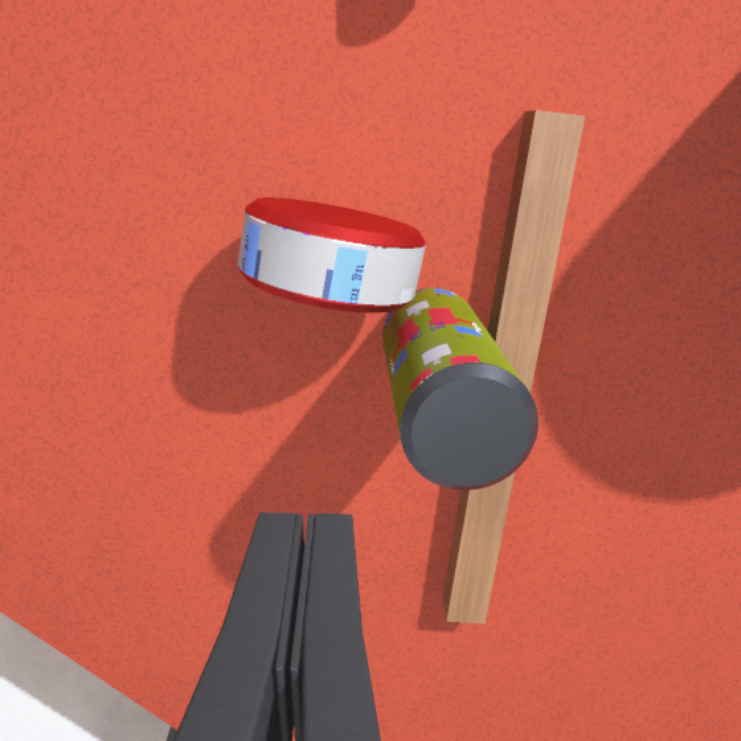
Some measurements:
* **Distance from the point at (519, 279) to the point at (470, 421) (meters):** 0.124
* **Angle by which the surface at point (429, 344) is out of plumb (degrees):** 0
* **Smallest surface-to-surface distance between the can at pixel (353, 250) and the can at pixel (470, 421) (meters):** 0.007
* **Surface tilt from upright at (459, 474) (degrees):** 90
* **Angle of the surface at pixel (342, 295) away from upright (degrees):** 82
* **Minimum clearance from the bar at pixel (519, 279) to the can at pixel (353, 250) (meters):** 0.049
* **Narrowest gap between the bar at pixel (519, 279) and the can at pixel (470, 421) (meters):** 0.006
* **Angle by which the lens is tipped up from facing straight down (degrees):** 20
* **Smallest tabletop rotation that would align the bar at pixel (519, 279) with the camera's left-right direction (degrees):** 84
